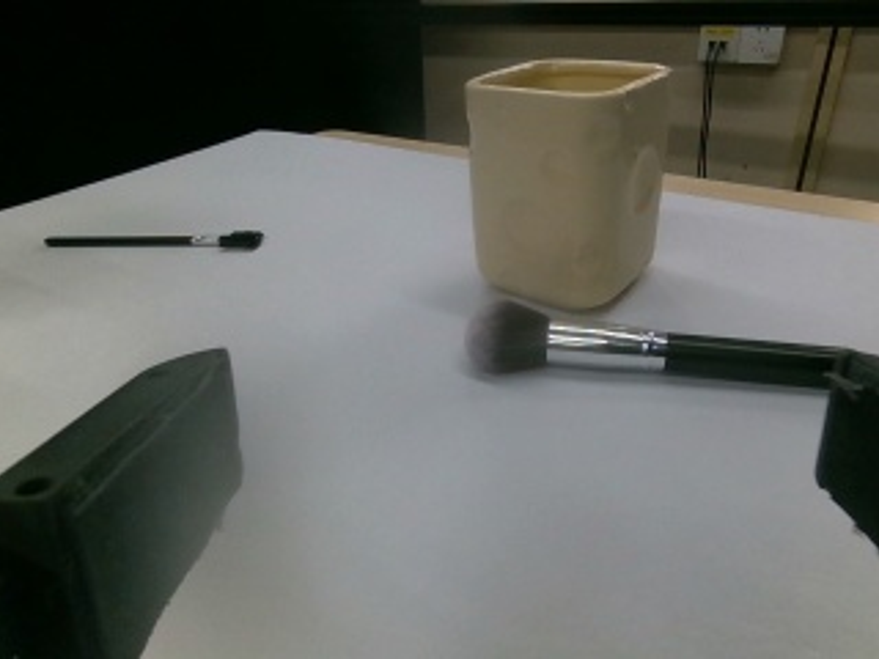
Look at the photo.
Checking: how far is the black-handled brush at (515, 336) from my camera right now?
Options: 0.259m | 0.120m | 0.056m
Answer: 0.259m
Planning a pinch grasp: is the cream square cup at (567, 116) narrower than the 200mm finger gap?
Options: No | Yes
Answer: Yes
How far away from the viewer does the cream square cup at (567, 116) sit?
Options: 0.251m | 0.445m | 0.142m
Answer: 0.251m
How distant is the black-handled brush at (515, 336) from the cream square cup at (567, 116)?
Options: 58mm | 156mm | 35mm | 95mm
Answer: 95mm
